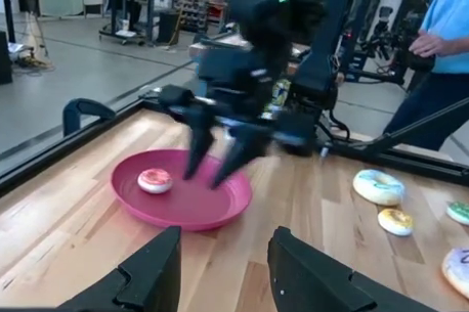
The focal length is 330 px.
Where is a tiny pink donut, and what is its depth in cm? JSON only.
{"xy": [155, 181], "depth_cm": 47.4}
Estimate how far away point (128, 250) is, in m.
0.376
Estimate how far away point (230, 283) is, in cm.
35.2
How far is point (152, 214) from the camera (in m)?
0.434
